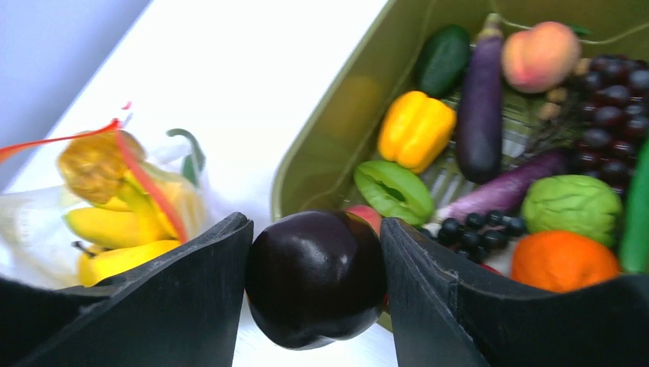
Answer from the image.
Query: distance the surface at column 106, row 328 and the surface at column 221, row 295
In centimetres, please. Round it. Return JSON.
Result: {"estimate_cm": 5}
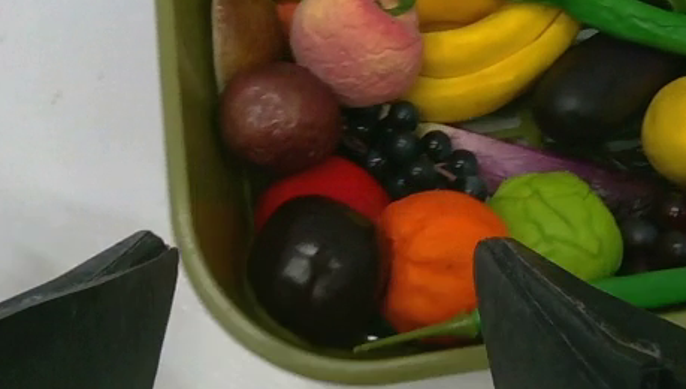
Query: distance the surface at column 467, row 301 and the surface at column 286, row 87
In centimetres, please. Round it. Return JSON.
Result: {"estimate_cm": 13}
